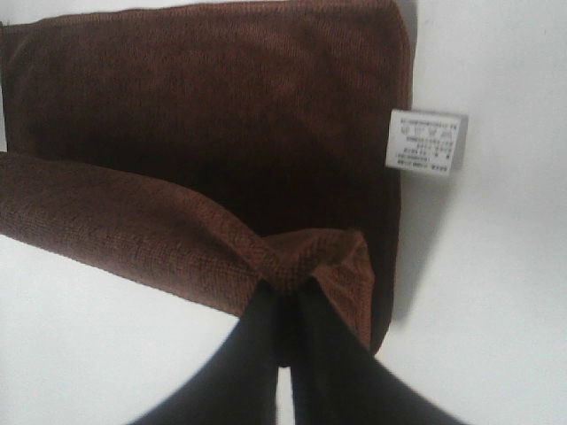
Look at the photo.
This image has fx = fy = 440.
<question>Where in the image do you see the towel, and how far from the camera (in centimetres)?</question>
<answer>(213,116), 25 centimetres</answer>
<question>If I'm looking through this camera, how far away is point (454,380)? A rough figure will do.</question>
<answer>~22 centimetres</answer>
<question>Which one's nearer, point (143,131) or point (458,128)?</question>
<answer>point (458,128)</answer>
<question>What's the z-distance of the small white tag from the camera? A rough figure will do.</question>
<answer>~20 centimetres</answer>
